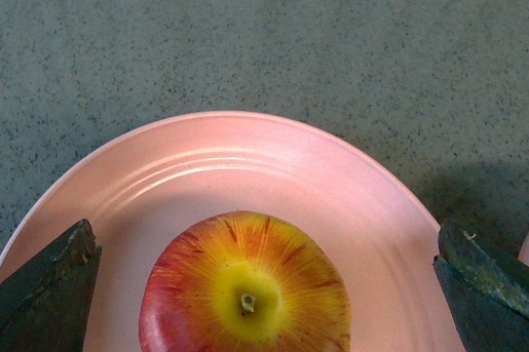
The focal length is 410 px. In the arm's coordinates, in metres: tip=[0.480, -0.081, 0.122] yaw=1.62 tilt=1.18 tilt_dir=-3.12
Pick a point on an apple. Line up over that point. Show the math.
Apple: pixel (244, 310)
Where the gripper would land: (241, 269)
Offset right in the picture: about 0.000 m
Offset up in the picture: about -0.012 m
Picture right, in the arm's axes = (cos(yaw), sin(yaw)) = (cos(1.62), sin(1.62)) = (-0.049, 0.999)
Picture up, in the arm's axes = (-sin(yaw), cos(yaw)) = (-0.999, -0.049)
Move = offset right * picture right + offset up * picture up = 0.000 * (-0.049, 0.999) + (-0.012) * (-0.999, -0.049) = (0.012, 0.001) m
Goal = tip + move = (0.480, -0.081) + (0.012, 0.001) = (0.492, -0.080) m
Distance to move = sqrt(0.012^2 + 0.001^2) = 0.012 m
Lined up already (within 0.02 m)? 0.012 < 0.02, so yes
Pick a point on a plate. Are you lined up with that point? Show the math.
Plate: pixel (202, 165)
Where the gripper would land: (241, 269)
Offset right in the picture: about -0.012 m
Offset up in the picture: about 0.074 m
Picture right, in the arm's axes = (cos(yaw), sin(yaw)) = (cos(1.62), sin(1.62)) = (-0.049, 0.999)
Picture up, in the arm's axes = (-sin(yaw), cos(yaw)) = (-0.999, -0.049)
Move = offset right * picture right + offset up * picture up = -0.012 * (-0.049, 0.999) + 0.074 * (-0.999, -0.049) = (-0.073, -0.016) m
Goal = tip + move = (0.480, -0.081) + (-0.073, -0.016) = (0.407, -0.097) m
Distance to move = sqrt((-0.073)^2 + (-0.016)^2) = 0.075 m
Lined up (within 0.02 m)? 0.075 >= 0.02, so no
